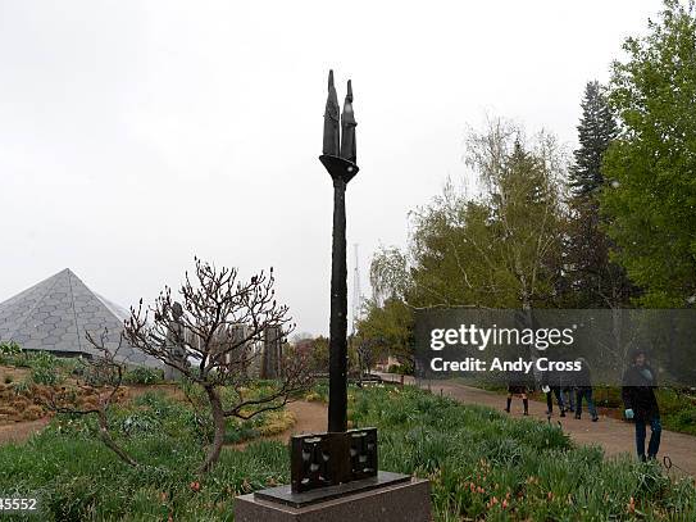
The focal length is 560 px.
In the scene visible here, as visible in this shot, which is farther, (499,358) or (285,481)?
(499,358)

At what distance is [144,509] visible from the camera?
192 inches

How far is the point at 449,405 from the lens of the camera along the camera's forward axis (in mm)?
14734

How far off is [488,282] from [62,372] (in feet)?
52.7

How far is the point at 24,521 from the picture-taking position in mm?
4587

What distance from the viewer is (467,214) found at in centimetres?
2426

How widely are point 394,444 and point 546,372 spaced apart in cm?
1546

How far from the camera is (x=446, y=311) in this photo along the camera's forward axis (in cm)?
2563

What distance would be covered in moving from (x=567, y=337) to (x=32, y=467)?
23.3 meters

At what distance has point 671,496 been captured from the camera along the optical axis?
18.0 feet

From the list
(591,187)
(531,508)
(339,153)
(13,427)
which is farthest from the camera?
(591,187)

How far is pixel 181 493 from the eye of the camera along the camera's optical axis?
5.48 metres

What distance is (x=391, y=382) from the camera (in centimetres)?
2858

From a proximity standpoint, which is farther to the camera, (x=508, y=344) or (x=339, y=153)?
(x=508, y=344)

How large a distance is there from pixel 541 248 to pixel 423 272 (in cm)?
577

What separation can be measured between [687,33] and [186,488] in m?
13.7

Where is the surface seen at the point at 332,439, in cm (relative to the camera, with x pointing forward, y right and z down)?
(367, -10, 116)

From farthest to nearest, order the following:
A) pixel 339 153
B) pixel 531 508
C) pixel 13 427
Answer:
1. pixel 13 427
2. pixel 531 508
3. pixel 339 153

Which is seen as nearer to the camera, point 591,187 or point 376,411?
point 376,411

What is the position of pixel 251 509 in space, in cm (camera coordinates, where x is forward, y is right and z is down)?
(341, -58, 151)

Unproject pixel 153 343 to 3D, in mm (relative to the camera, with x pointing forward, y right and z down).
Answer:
(7922, -2742, 1155)

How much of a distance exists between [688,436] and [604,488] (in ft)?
31.4

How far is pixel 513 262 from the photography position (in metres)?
23.3
